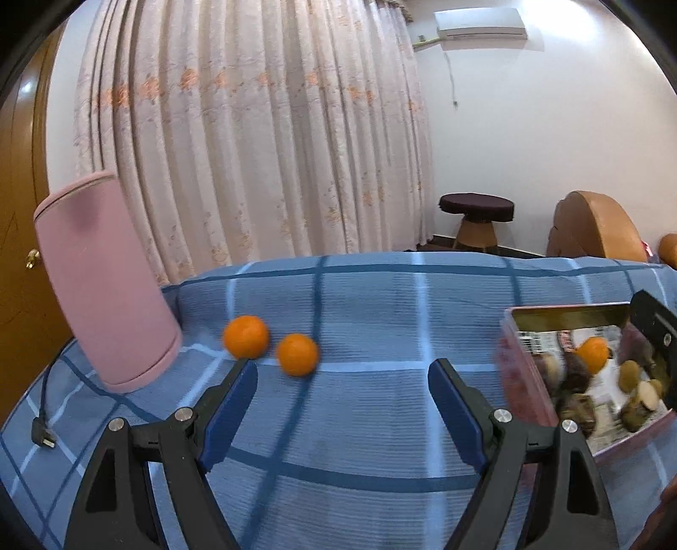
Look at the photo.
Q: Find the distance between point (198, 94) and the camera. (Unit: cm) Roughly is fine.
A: 64 cm
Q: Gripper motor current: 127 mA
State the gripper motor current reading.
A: 127 mA
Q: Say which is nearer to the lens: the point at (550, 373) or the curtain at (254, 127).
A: the point at (550, 373)
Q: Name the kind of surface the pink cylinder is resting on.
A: A blue checked cloth
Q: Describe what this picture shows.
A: A two-fingered gripper is held over a bed or table covered in blue checked cloth, with round orange fruits, a pink cylinder and a bin of assorted items on it, in a room with a long patterned curtain.
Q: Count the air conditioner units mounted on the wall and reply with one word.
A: One
